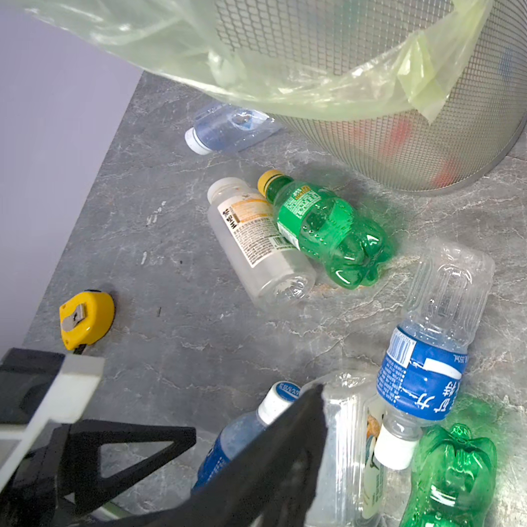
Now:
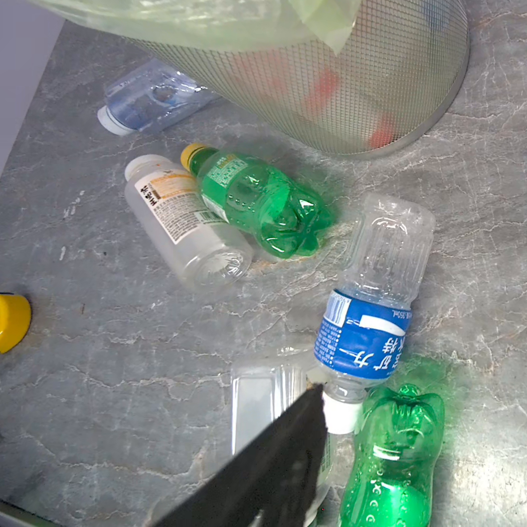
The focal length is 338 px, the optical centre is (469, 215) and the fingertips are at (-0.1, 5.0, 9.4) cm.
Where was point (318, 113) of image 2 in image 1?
[390, 157]
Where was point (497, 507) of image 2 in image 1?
out of view
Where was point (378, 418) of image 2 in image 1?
[435, 461]
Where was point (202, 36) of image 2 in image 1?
[322, 112]
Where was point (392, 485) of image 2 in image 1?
[442, 524]
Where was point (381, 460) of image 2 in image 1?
[436, 502]
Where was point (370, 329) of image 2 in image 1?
[432, 372]
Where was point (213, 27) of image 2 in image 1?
[333, 107]
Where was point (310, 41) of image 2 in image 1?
[407, 111]
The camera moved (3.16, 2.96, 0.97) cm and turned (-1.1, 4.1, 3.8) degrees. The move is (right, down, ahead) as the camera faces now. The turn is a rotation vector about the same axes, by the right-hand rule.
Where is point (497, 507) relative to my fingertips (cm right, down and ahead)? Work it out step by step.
In image 1: out of view, so can't triangulate
Estimated depth ≈ 24.5 cm
Right of the camera ≈ 2.0 cm
Down from the camera ≈ 19.9 cm
Offset = (right, down, depth) - fingertips = (2.0, 19.9, 24.5) - (-0.1, 5.0, 9.4) = (2.1, 14.9, 15.1) cm
Would the fingertips close on that exact spot? no
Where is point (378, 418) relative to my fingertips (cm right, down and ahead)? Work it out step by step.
In image 1: (435, 461)
Lens distortion: small
With the camera's turn undone = (435, 461) rotated by (1.1, -4.1, -3.8) degrees = (427, 456)
Disparity in x = 427 - 378 = 49 px
Pixels from centre = 427 - 469 = -42 px
Depth = (focal length * move right - pixels from centre * move ahead) / disparity = (338 * 3.16 - (-42) * 0.97) / 49 = (1068.08 - (-40.74)) / 49 = 1108.82 / 49 = 22.6 cm
Right of the camera ≈ -6.1 cm
Down from the camera ≈ 12.7 cm
Offset = (right, down, depth) - fingertips = (-6.1, 12.7, 22.6) - (-0.1, 5.0, 9.4) = (-6.0, 7.7, 13.2) cm
Would the fingertips close on that exact spot? no
